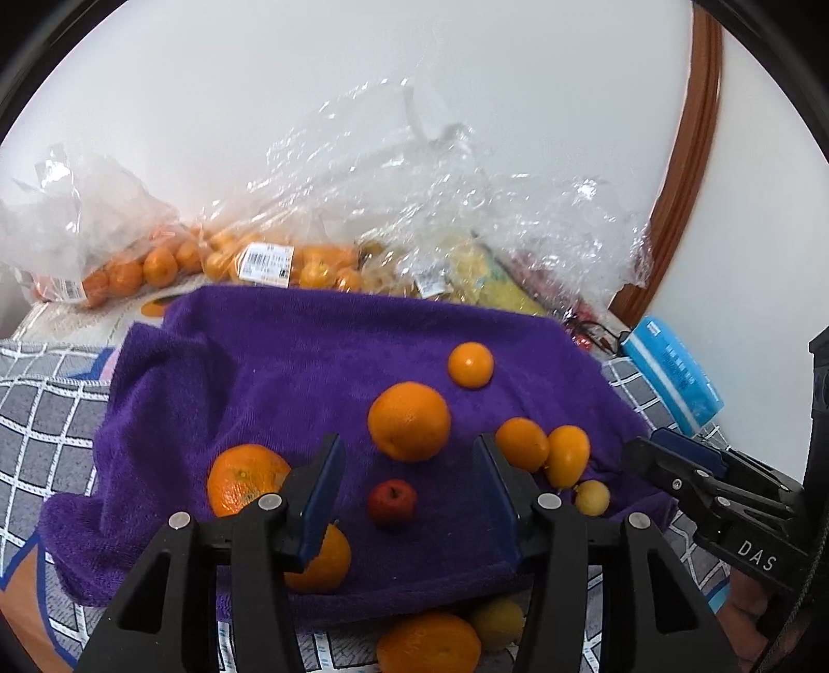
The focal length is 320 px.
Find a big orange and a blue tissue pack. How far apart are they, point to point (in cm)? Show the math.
Big orange: pixel (410, 421), depth: about 15.5 cm
Blue tissue pack: pixel (674, 373), depth: about 27.7 cm
Gap across the image: about 31.1 cm
Depth gap = 27.7 - 15.5 = 12.2 cm
Straight-line distance = sqrt(gap across the image^2 + depth gap^2) = sqrt(31.1^2 + 12.2^2) = 33.4 cm
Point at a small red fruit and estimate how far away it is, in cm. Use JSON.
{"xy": [391, 502], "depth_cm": 13.6}
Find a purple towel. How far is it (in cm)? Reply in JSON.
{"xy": [290, 373], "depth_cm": 20.3}
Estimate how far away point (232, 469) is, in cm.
11.1
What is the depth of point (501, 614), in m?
0.101
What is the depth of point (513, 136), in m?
0.324
